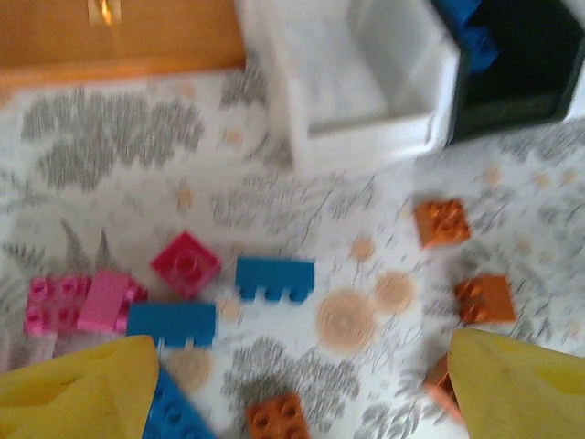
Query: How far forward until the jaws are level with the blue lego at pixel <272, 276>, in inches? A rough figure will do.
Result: 4 inches in the pointing direction.
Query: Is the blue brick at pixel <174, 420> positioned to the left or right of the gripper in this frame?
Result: Going by the photo, left.
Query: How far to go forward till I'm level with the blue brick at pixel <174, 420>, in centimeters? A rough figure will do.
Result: About 6 centimeters.
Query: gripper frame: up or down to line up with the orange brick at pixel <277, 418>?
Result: Move the gripper down.
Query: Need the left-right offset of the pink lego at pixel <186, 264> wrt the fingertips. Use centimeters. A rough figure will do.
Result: It comes to 7 centimeters left.
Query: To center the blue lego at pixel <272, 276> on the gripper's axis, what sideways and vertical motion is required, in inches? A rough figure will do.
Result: The in-plane displacement from the gripper axis to the blue lego at pixel <272, 276> amounts to 1 inch left and 2 inches down.
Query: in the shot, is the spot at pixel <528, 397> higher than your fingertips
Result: No.
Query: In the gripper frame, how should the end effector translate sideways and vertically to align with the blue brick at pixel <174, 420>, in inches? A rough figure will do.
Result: Move the gripper 3 inches left and 4 inches down.
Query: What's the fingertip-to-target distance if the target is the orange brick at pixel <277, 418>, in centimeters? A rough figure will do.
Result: Looks like 13 centimeters.
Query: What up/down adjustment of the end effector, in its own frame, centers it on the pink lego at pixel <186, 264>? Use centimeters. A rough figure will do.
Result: The up/down offset of the pink lego at pixel <186, 264> from the tool axis, in the gripper's frame, is 5 centimeters down.
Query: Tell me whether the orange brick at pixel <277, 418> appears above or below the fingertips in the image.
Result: In the image, the orange brick at pixel <277, 418> is below the fingertips.
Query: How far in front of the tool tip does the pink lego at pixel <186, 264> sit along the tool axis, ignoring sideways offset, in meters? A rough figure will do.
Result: 0.12 meters more.
